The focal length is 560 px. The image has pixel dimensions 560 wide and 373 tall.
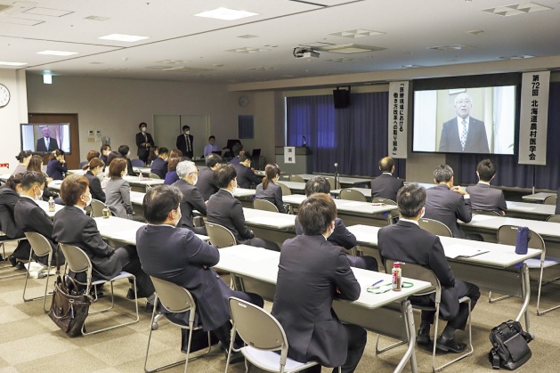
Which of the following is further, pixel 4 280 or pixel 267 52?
pixel 267 52

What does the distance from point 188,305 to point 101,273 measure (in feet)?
4.52

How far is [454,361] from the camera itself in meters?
3.84

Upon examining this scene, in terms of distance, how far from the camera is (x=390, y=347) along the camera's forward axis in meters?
4.08

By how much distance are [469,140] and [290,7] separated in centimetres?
736

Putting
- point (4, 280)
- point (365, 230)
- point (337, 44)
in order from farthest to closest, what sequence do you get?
point (337, 44) → point (4, 280) → point (365, 230)

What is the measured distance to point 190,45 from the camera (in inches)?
337

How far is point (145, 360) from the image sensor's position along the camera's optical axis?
3.78 meters

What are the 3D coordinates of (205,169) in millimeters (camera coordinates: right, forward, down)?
(-963, 7250, -218)

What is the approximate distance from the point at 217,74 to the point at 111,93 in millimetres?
3161

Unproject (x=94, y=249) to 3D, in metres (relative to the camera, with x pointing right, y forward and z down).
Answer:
(-1.44, 4.38, 0.49)

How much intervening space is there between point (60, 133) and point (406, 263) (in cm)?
1159

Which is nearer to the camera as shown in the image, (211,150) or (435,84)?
(435,84)

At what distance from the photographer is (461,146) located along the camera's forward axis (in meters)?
12.0

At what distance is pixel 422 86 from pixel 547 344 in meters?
9.15

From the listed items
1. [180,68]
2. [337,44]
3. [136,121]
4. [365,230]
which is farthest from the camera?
[136,121]

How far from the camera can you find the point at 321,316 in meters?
2.86

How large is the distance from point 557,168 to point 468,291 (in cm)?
838

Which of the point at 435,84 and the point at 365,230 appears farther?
the point at 435,84

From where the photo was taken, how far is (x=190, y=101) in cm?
1623

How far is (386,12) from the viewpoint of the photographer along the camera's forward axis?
235 inches

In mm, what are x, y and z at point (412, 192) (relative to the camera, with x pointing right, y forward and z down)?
(867, 3655, 41)

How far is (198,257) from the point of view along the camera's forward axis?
3.32 metres
